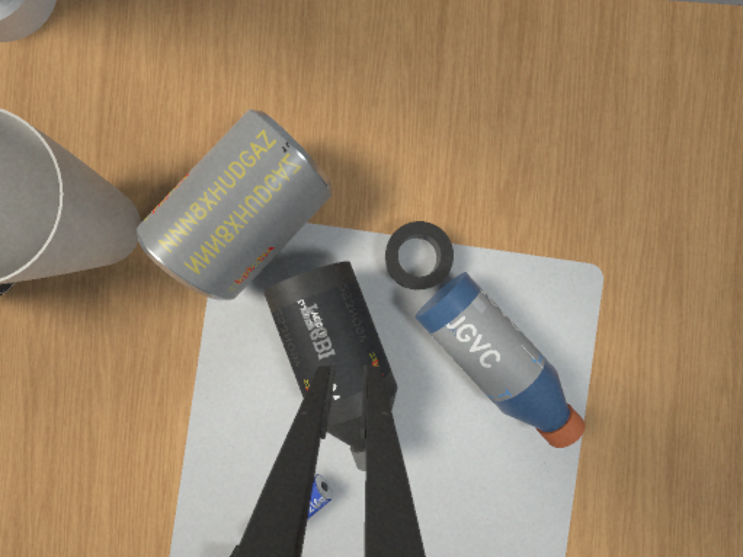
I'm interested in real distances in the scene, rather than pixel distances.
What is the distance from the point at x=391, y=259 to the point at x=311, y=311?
0.077 m.
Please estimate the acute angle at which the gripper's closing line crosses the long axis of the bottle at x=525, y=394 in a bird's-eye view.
47 deg.
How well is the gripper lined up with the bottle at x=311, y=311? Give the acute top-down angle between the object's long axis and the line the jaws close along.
69 deg.
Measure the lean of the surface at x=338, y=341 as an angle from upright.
74 deg.
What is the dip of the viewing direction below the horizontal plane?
87 deg.
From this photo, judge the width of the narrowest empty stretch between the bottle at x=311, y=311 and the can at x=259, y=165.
0.014 m.
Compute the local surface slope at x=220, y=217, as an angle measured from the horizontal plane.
16 deg.
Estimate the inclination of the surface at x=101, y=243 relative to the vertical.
13 deg.
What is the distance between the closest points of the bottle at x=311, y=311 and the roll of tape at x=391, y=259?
0.025 m.
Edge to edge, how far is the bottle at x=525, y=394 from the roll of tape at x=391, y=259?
0.006 m.
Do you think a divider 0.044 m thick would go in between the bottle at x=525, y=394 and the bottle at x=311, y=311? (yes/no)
No.
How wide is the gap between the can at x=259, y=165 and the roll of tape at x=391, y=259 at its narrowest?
0.052 m.
